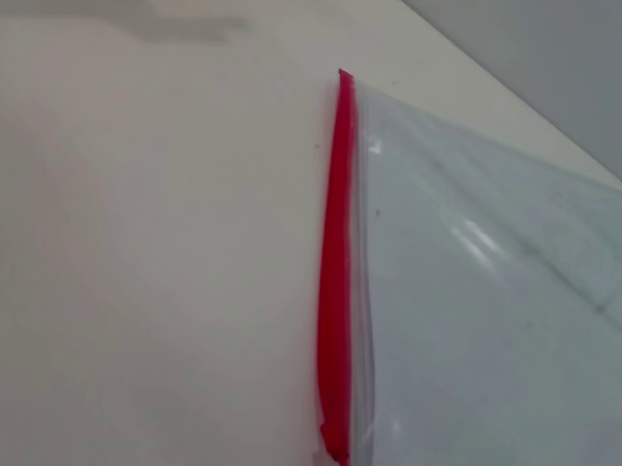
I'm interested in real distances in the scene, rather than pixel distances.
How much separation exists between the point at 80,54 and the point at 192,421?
0.637ft

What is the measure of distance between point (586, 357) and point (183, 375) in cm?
19.7

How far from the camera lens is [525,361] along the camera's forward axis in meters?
0.30

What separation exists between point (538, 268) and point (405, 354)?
116 mm

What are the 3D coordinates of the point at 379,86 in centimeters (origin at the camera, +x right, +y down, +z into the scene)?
(4.2, -9.1, 42.3)

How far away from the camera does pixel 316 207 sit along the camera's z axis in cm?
31.6

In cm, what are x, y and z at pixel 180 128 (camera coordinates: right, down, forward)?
(-6.0, -4.8, 31.6)

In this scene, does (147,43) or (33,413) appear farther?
(147,43)

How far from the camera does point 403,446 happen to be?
0.25 m

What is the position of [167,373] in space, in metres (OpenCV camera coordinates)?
(-0.047, 0.046, 0.224)

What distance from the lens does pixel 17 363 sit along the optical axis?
8.35 inches

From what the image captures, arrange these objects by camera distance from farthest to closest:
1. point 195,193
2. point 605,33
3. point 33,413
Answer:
point 605,33 > point 195,193 > point 33,413

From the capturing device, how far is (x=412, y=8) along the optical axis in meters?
0.53

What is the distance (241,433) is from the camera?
218 millimetres

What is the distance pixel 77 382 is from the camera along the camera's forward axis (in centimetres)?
21.4

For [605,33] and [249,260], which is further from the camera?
[605,33]

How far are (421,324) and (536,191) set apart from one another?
0.16 metres

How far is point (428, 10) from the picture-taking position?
0.52 metres

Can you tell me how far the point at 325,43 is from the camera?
17.12 inches

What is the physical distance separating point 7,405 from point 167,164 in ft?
0.41

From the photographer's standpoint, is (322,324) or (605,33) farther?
(605,33)

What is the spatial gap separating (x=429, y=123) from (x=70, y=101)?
0.21m

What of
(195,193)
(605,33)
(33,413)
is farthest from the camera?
(605,33)
